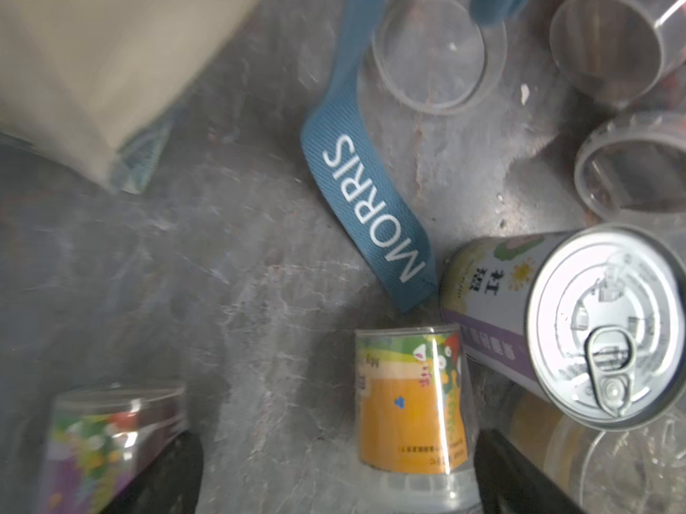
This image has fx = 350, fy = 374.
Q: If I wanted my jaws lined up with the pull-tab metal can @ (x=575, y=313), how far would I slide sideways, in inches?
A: Right: 3.7 in.
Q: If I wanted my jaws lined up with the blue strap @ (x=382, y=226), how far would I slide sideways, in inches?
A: Right: 1.0 in.
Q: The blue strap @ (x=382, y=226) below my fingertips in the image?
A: No.
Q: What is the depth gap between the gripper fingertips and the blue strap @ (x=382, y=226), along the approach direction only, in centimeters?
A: 13.0 cm.
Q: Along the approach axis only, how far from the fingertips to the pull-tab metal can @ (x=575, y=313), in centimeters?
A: 5.1 cm.
